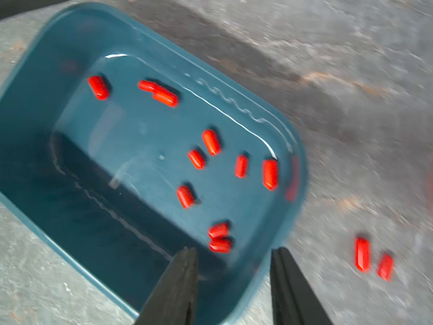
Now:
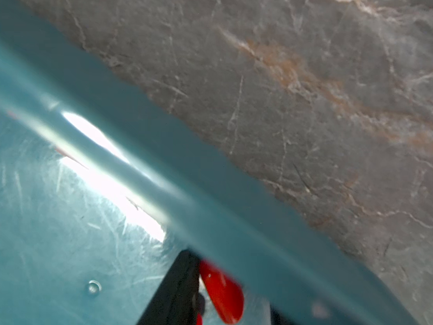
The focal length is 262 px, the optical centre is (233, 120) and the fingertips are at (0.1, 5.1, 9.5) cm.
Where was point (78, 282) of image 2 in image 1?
[155, 155]
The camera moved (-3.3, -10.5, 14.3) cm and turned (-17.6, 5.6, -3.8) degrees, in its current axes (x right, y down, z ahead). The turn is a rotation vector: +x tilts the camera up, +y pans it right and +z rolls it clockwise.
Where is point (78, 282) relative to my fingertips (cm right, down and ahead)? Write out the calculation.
Match in image 1: (155, 155)
Lens distortion: small
Without the rotation = (155, 155) rotated by (17.6, -5.6, 3.8) degrees = (126, 67)
Shift in y = 67 - 282 = -215 px
Pixels from centre = 67 - 120 = -53 px
Depth = (focal length * move down - pixels from centre * move ahead) / shift = (262 * (-10.5) - (-53) * 14.3) / (-215) = (-2751 - (-757.9)) / (-215) = -1993.1 / (-215) = 9.3 cm
Right of the camera: about -5.5 cm
Down from the camera: about 5.3 cm
Offset = (right, down, depth) - fingertips = (-5.5, 5.3, 9.3) - (0.1, 5.1, 9.5) = (-5.6, 0.2, -0.2) cm
Between the fingers? no
